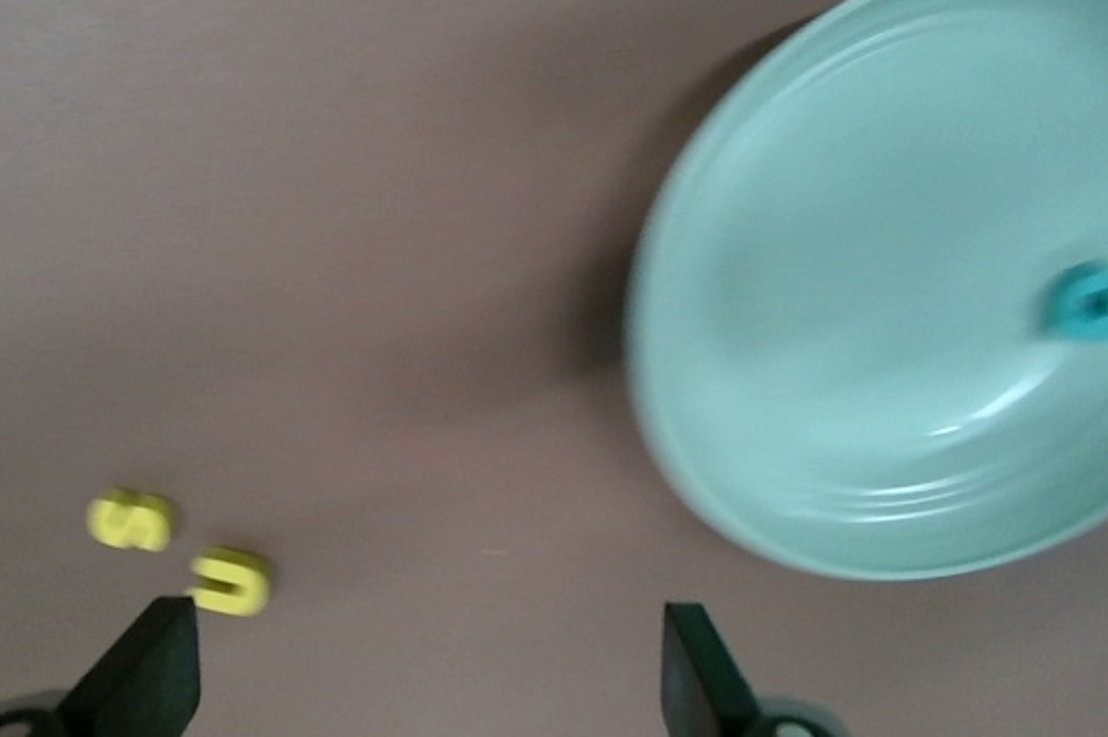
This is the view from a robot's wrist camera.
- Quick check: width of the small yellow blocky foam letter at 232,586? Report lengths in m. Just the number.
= 0.027
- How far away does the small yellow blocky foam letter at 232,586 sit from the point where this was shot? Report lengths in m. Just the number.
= 0.298
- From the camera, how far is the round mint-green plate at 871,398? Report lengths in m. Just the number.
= 0.272
